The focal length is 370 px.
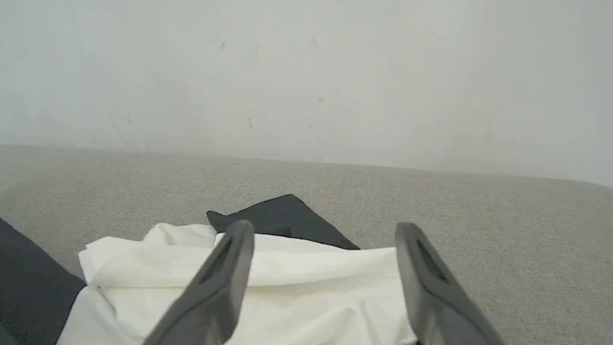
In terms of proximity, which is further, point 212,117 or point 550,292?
point 212,117

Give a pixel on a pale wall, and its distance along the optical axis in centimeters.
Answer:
[329,29], 54.7 centimeters

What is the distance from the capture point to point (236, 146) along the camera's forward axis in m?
0.687

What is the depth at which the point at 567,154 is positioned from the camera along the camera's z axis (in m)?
0.579

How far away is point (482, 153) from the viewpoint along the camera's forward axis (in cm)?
60.6

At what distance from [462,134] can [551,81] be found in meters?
0.147

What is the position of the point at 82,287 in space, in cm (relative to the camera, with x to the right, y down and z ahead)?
(-16.1, 8.3, 26.7)

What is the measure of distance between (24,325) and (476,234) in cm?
37.2

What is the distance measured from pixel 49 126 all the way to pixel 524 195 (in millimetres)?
830

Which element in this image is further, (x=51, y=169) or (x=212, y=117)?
(x=212, y=117)

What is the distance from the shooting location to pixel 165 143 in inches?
28.03

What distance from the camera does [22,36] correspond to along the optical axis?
64.5 cm

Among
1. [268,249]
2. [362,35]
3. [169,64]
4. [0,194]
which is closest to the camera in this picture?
[268,249]

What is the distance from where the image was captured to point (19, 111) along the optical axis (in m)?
0.732

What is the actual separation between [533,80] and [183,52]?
540 mm

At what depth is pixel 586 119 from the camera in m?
0.544

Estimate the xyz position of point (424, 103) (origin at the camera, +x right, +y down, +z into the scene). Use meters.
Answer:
(0.184, -0.108, 0.579)

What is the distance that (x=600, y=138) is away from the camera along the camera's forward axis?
55.5 centimetres
